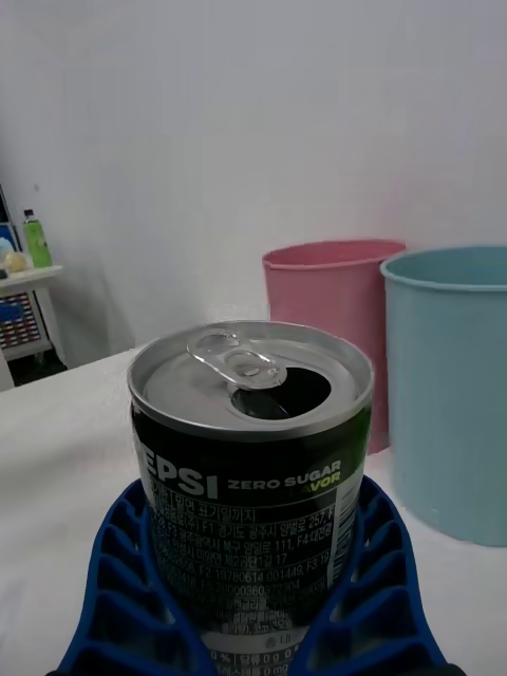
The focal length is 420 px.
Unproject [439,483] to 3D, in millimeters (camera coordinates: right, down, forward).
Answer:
(158, 118, 341)

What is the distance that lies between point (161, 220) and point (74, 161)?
0.52 m

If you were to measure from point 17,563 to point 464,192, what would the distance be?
56.5cm

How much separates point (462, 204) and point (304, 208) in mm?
231

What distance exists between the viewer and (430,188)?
448mm

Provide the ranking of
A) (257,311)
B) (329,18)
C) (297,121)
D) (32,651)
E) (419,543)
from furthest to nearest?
(257,311) > (297,121) > (329,18) > (419,543) > (32,651)

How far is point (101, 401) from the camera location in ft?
2.23

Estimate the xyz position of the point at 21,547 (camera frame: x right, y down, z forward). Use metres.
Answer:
(-0.220, 0.200, 0.398)

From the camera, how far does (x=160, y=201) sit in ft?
3.07

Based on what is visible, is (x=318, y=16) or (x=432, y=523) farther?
(x=318, y=16)

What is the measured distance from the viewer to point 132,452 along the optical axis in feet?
1.74

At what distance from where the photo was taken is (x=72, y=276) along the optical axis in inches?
66.36

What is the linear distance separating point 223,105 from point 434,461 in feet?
2.01

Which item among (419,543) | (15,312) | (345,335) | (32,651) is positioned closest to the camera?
(32,651)

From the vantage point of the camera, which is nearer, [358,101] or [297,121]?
[358,101]

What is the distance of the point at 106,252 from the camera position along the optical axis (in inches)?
51.70

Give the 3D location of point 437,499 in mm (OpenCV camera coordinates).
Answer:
(159, 133, 348)

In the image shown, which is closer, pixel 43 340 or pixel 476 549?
pixel 476 549

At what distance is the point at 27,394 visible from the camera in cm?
74.5

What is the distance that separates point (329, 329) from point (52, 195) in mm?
1498

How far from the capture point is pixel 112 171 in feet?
3.54

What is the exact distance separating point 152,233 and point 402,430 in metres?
0.83

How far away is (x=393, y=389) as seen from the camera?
36.7cm
